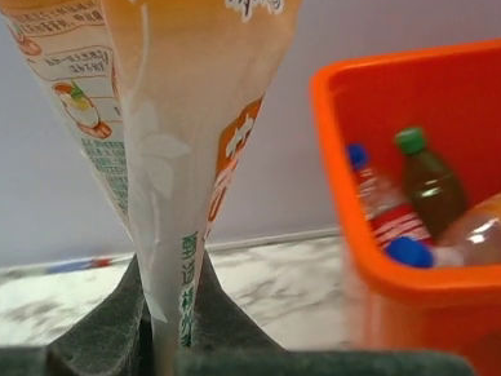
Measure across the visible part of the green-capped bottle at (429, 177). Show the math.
Actual size: about 5.2 cm
Endpoints: (406, 192), (447, 166)
Size in pixels = sqrt((447 - 406)^2 + (192 - 166)^2) = 49 px
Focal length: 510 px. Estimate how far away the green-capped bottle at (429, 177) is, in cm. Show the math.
Depth = focal length * actual size / size in pixels = 510 * 5.2 / 49 = 54.1 cm
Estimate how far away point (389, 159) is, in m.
0.59
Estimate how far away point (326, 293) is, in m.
0.77
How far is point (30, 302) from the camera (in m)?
0.86
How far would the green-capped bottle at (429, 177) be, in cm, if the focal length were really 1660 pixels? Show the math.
Depth = focal length * actual size / size in pixels = 1660 * 5.2 / 49 = 176.2 cm
